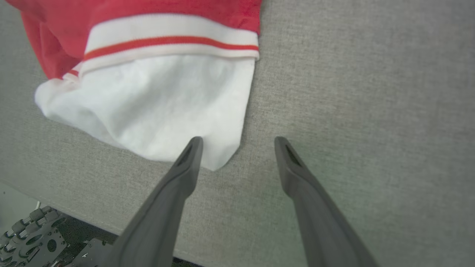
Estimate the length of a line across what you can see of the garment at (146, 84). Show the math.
Real size ≈ 12.7 cm
Edge pixels: (41, 84), (250, 84)
Size in pixels = 250 - 41 = 209 px
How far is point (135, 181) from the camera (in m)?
0.14
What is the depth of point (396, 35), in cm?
11.4
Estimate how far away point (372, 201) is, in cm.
11.0
